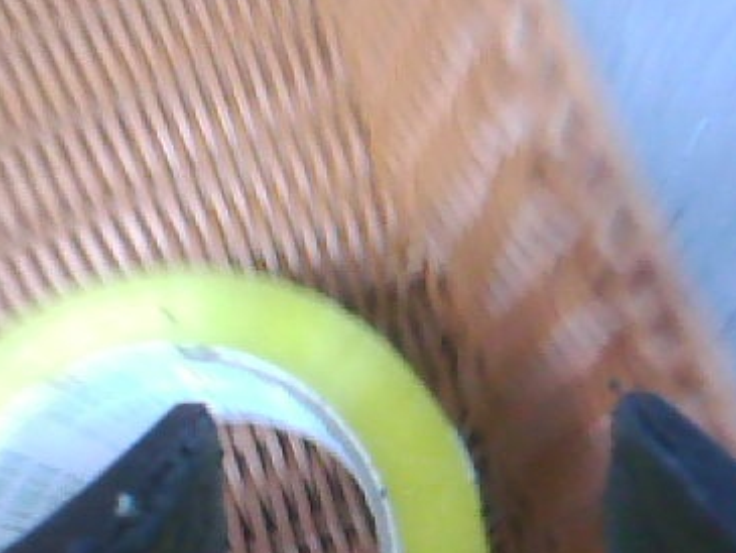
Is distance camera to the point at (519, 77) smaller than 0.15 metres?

no

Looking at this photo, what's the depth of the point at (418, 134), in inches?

9.1 inches

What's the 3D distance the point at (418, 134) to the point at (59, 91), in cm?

9.8 centimetres

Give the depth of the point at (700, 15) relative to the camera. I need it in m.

0.270 metres

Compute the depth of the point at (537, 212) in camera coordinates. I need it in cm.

19.5 centimetres

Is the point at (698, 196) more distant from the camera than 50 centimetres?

no

